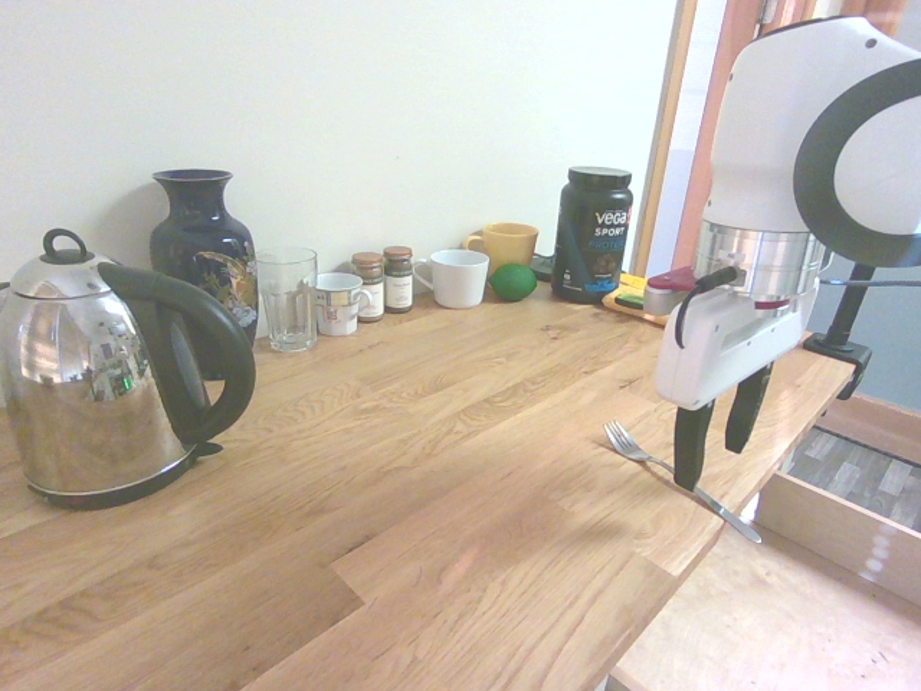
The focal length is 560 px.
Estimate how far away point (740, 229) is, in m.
0.401
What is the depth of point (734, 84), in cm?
38.8
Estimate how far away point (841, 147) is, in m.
0.283
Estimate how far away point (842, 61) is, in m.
0.349
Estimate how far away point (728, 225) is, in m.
0.409
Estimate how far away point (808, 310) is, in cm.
50.2
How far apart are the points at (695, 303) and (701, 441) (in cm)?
13.0
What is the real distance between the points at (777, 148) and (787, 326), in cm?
17.6
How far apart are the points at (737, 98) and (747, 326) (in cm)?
16.4
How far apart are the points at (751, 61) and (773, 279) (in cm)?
14.8
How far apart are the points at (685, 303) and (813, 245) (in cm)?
10.4
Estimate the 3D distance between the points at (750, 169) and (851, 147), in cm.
10.9
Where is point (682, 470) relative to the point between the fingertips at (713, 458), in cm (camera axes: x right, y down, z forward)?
-4.0, 0.4, -3.0
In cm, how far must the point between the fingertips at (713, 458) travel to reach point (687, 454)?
5.9
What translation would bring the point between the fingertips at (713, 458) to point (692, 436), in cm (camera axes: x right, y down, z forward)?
-4.1, -2.9, -5.4
